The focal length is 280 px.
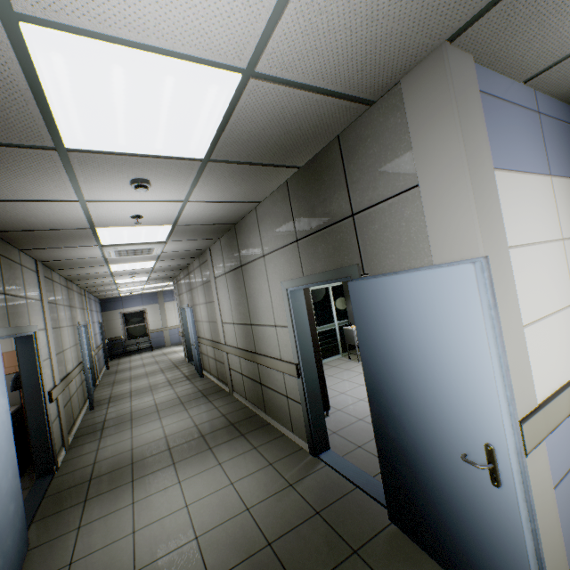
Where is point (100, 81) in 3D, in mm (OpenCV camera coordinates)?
(-952, -1049, 1469)

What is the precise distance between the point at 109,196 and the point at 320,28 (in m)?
2.44

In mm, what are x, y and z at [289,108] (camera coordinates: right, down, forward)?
(33, -1206, 1944)

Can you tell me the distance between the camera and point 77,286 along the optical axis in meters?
8.88

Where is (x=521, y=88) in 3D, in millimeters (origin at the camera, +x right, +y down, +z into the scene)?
(1747, -1451, 2105)

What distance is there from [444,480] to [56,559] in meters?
3.44

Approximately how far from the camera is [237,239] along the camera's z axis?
482cm

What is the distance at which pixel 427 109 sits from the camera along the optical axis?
5.65 feet

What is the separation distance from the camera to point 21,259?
13.8ft

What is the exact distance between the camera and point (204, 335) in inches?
315

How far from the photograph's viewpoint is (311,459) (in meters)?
3.47

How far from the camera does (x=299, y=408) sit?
3.72 metres

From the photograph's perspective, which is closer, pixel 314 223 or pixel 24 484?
pixel 314 223

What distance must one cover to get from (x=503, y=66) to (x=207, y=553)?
429 centimetres

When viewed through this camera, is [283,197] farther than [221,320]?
No

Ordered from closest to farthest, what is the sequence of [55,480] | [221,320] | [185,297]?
[55,480] → [221,320] → [185,297]

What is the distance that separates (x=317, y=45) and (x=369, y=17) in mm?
263

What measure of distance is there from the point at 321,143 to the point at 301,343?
7.25 feet

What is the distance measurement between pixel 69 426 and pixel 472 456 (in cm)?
652

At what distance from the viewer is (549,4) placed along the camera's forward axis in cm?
146

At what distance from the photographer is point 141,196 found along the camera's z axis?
2.97 meters

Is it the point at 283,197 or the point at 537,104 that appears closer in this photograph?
the point at 537,104

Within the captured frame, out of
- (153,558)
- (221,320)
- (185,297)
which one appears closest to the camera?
(153,558)
